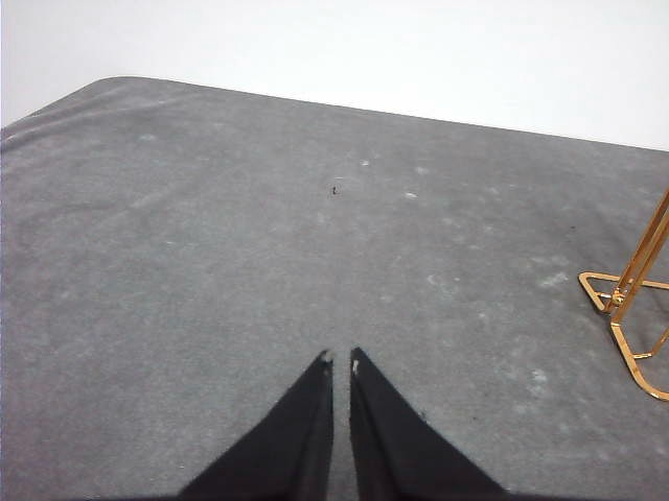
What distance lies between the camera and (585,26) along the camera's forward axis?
629mm

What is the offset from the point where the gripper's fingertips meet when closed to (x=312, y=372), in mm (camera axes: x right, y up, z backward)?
(-8, 2, 14)

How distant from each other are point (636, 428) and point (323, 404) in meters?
0.25

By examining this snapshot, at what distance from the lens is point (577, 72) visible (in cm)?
66.1

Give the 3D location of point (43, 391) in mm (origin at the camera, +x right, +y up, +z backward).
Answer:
(-150, -71, -239)

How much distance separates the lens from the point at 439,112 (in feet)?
2.31

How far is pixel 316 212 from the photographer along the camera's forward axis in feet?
1.41

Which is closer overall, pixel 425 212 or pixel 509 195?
pixel 425 212

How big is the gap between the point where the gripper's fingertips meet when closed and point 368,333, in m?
0.18

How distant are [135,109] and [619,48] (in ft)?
2.08

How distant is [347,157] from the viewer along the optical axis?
543mm

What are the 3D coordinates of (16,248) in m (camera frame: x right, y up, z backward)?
(-0.226, 0.002, -0.330)

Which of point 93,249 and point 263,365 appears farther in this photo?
point 93,249

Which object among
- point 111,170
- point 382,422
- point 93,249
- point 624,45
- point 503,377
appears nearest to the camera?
point 382,422

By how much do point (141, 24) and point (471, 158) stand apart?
486 millimetres

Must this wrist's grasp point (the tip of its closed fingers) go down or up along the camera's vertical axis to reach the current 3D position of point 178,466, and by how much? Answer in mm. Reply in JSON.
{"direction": "down", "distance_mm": 68}

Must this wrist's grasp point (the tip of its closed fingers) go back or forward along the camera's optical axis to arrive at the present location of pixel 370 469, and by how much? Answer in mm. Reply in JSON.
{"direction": "back", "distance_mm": 30}

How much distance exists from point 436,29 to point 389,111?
4.89 inches

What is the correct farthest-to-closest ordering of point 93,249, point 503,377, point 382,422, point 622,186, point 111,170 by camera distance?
point 622,186, point 111,170, point 93,249, point 503,377, point 382,422

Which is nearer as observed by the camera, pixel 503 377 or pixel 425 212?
pixel 503 377

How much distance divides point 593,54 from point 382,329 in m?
0.56

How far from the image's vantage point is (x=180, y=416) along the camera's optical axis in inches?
9.36

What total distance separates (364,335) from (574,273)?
8.03 inches

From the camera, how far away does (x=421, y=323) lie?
0.32m

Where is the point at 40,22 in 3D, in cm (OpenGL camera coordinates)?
(-42.3, 32.1, -66.4)

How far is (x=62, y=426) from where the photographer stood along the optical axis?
225mm

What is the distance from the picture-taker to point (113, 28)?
26.16 inches
